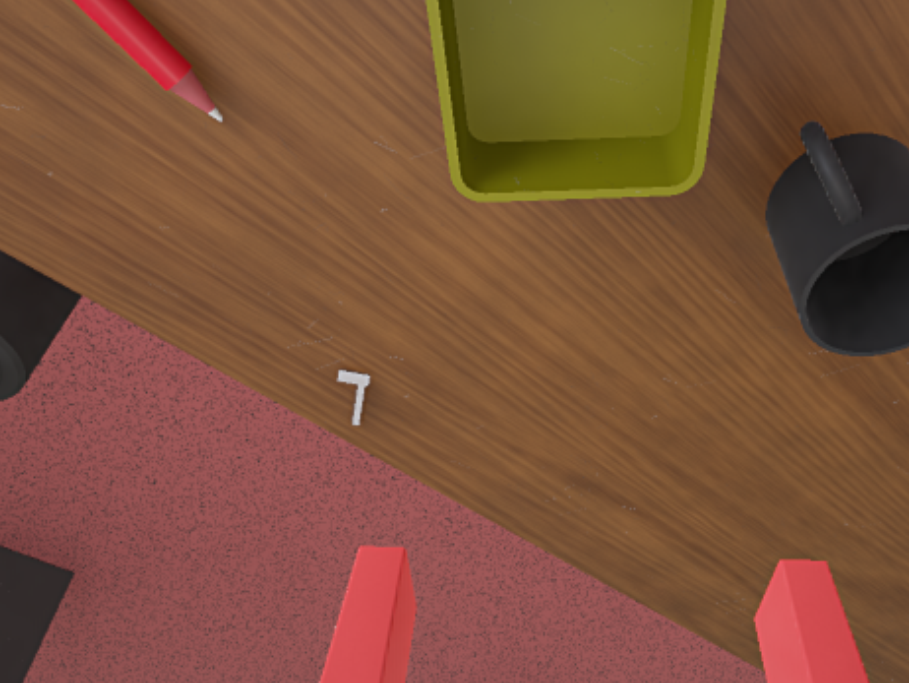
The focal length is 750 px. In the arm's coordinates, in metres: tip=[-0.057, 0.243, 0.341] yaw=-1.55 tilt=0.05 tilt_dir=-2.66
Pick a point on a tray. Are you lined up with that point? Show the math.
Tray: at (575, 48)
Going straight down, the gripper lands at: (560, 5)
Offset right in the image ≈ 0.008 m
Offset up in the image ≈ -0.018 m
Image right, in the arm's axes = (cos(yaw), sin(yaw)) = (cos(-1.55), sin(-1.55)) = (0.021, -1.000)
Image up, in the arm's axes = (-sin(yaw), cos(yaw)) = (1.000, 0.021)
Move = offset right × image right + offset up × image up = 0.008 × (0.021, -1.000) + (-0.018) × (1.000, 0.021) = (-0.018, -0.008) m
Target = tip + move = (-0.057, 0.243) + (-0.018, -0.008) = (-0.075, 0.235) m
Length of the move = √((-0.018)² + (-0.008)²) = 0.01970 m
Lined up (within 0.02 m)? 0.01970 < 0.02, so yes
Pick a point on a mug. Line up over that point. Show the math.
Mug: at (880, 272)
Going straight down, the gripper lands at: (560, 5)
Offset right in the image ≈ 0.178 m
Offset up in the image ≈ -0.127 m
Image right, in the arm's axes = (cos(yaw), sin(yaw)) = (cos(-1.55), sin(-1.55)) = (0.021, -1.000)
Image up, in the arm's axes = (-sin(yaw), cos(yaw)) = (1.000, 0.021)
Move = offset right × image right + offset up × image up = 0.178 × (0.021, -1.000) + (-0.127) × (1.000, 0.021) = (-0.123, -0.181) m
Target = tip + move = (-0.057, 0.243) + (-0.123, -0.181) = (-0.180, 0.062) m
Length of the move = √((-0.123)² + (-0.181)²) = 0.219 m
Lined up already (within 0.02 m)? 0.219 ≥ 0.02, so no
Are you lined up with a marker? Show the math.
Marker: at (105, 4)
Going straight down, the gripper lands at: (560, 5)
Offset right in the image ≈ -0.193 m
Offset up in the image ≈ 0.002 m
Image right, in the arm's axes = (cos(yaw), sin(yaw)) = (cos(-1.55), sin(-1.55)) = (0.021, -1.000)
Image up, in the arm's axes = (-sin(yaw), cos(yaw)) = (1.000, 0.021)
Move = offset right × image right + offset up × image up = -0.193 × (0.021, -1.000) + 0.002 × (1.000, 0.021) = (-0.002, 0.193) m
Target = tip + move = (-0.057, 0.243) + (-0.002, 0.193) = (-0.059, 0.436) m
Length of the move = √((-0.002)² + 0.193²) = 0.193 m
Lined up (within 0.02 m)? 0.193 ≥ 0.02, so no
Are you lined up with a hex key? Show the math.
Hex key: at (359, 392)
Going straight down, the gripper lands at: (560, 5)
Offset right in the image ≈ -0.125 m
Offset up in the image ≈ -0.246 m
Image right, in the arm's axes = (cos(yaw), sin(yaw)) = (cos(-1.55), sin(-1.55)) = (0.021, -1.000)
Image up, in the arm's axes = (-sin(yaw), cos(yaw)) = (1.000, 0.021)
Move = offset right × image right + offset up × image up = -0.125 × (0.021, -1.000) + (-0.246) × (1.000, 0.021) = (-0.249, 0.120) m
Target = tip + move = (-0.057, 0.243) + (-0.249, 0.120) = (-0.306, 0.363) m
Length of the move = √((-0.249)² + 0.120²) = 0.276 m
Lined up (within 0.02 m)? 0.276 ≥ 0.02, so no
